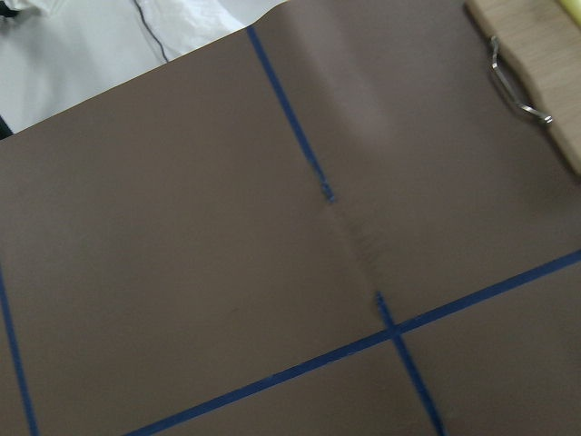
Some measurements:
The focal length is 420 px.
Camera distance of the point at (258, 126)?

I'd say 492 mm.

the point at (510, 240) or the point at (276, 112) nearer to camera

The point at (510, 240).

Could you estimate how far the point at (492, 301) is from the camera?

407 mm from the camera.

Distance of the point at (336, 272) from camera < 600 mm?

Yes

